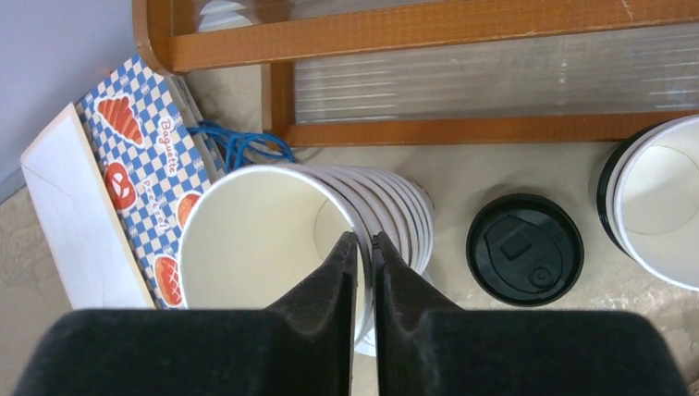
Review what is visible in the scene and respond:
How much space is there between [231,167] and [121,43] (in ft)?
0.59

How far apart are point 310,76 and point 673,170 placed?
0.974 feet

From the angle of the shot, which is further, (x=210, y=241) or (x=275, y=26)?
(x=275, y=26)

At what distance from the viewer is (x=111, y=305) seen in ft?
1.52

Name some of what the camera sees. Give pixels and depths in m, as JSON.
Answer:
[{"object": "black lid", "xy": [524, 248], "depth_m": 0.301}]

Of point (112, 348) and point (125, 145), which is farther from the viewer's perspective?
point (125, 145)

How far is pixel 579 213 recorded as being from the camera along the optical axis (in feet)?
1.04

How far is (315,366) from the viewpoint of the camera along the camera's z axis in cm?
5.1

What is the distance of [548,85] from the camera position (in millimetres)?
316

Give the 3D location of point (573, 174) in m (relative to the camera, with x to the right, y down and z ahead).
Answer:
(0.181, -0.019, 0.315)

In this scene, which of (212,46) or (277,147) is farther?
(277,147)

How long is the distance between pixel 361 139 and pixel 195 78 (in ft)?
0.68

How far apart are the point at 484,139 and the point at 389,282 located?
250 millimetres

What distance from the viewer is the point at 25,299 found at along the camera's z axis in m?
0.56

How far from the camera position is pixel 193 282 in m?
0.18

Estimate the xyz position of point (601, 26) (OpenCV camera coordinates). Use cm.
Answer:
(11.0, -7.5, 16.8)

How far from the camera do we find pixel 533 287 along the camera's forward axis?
300 mm

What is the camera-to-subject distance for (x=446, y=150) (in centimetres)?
34.8
